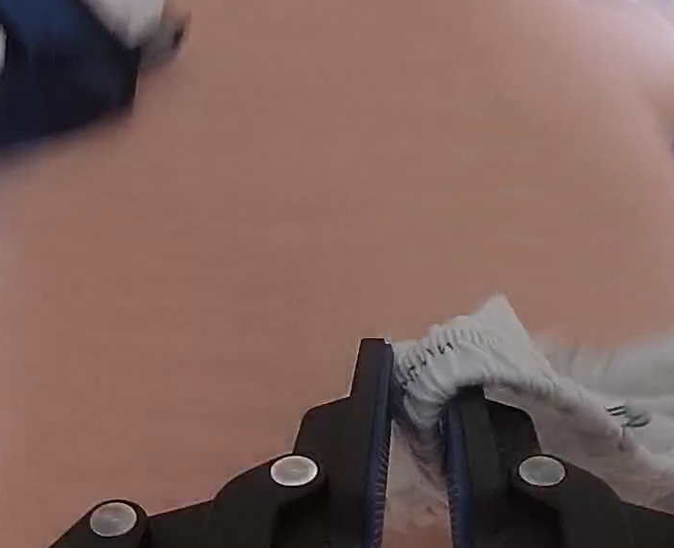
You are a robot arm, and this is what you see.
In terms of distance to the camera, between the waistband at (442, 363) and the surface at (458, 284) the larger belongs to the surface at (458, 284).
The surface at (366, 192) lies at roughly 16.7 in from the camera.
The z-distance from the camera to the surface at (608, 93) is 22.3 in.
